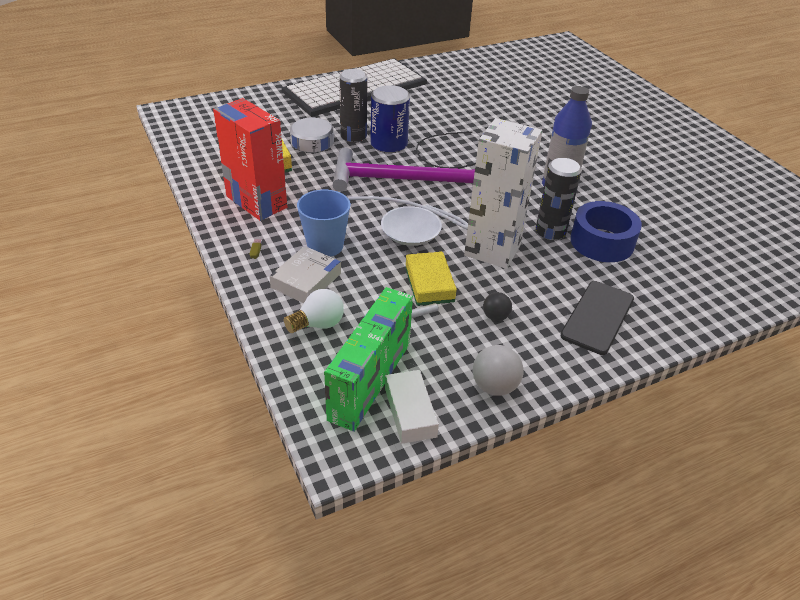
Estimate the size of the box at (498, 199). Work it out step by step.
Actual size: about 22.6 cm
Endpoints: (486, 262), (513, 123)
Apparent size = sqrt((513 - 486)^2 + (262 - 123)^2) = 142 px
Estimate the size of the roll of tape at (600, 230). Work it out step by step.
Actual size: about 10.3 cm
Endpoints: (574, 224), (637, 239)
Apparent size = sqrt((637 - 574)^2 + (239 - 224)^2) = 65 px
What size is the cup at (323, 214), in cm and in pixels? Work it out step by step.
Actual size: about 10.4 cm
Endpoints: (323, 190), (323, 253)
Apparent size = 253 - 190 = 63 px
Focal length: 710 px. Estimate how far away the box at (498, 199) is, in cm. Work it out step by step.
Distance from the camera = focal length * actual size / apparent size = 710 * 22.6 / 142 = 113.0 cm
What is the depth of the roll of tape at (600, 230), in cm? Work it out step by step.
Distance from the camera = focal length * actual size / apparent size = 710 * 10.3 / 65 = 112.5 cm
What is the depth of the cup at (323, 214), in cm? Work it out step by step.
Distance from the camera = focal length * actual size / apparent size = 710 * 10.4 / 63 = 117.2 cm
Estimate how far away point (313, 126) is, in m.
1.39
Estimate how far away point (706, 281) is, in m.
1.15
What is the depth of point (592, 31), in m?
3.64
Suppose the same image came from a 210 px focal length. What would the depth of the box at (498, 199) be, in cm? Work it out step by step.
Distance from the camera = focal length * actual size / apparent size = 210 * 22.6 / 142 = 33.4 cm
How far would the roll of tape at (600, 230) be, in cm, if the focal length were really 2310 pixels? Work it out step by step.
Distance from the camera = focal length * actual size / apparent size = 2310 * 10.3 / 65 = 366.0 cm
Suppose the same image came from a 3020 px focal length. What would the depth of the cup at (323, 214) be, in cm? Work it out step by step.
Distance from the camera = focal length * actual size / apparent size = 3020 * 10.4 / 63 = 498.5 cm
